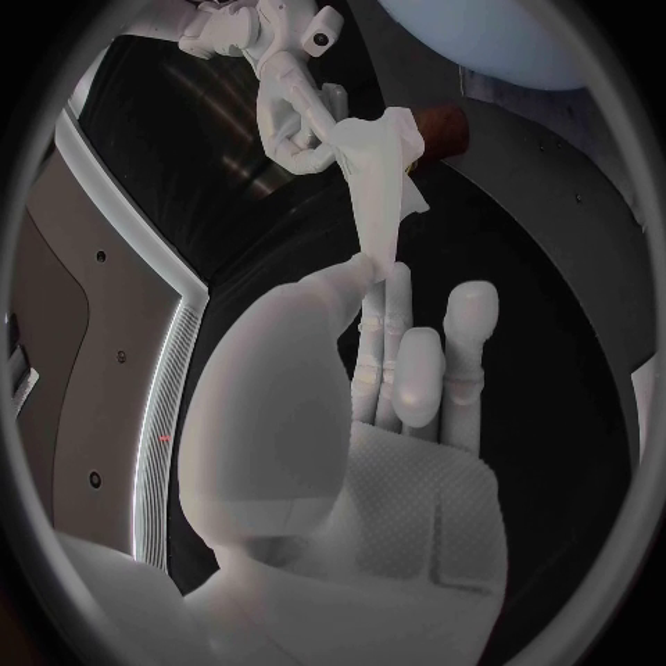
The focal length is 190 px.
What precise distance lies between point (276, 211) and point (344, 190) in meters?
0.459

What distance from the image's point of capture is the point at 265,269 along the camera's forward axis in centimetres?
100.6

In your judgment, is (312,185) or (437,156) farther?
(312,185)

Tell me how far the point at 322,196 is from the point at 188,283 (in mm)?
1119

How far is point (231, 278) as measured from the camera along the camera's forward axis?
1.228 metres

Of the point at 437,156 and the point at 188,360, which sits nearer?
the point at 437,156

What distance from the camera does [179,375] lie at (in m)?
1.028

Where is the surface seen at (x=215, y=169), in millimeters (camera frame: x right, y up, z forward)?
(-664, 753, 770)

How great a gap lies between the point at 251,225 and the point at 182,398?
107.0 cm

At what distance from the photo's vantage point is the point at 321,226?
2.926 ft

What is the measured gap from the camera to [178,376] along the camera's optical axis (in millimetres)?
1019

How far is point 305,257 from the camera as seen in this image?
860mm

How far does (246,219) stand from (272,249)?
290 mm

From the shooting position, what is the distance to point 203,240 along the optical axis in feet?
3.573

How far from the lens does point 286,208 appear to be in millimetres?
1081

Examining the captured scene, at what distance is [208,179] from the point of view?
0.795m

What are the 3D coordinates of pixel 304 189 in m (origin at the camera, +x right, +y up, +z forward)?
(-0.182, 0.727, 1.011)

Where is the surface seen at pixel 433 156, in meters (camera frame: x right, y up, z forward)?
(0.161, 0.236, 0.226)

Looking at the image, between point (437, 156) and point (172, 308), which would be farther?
point (172, 308)

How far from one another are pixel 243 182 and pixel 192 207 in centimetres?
37.4

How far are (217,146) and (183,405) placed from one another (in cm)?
128.2
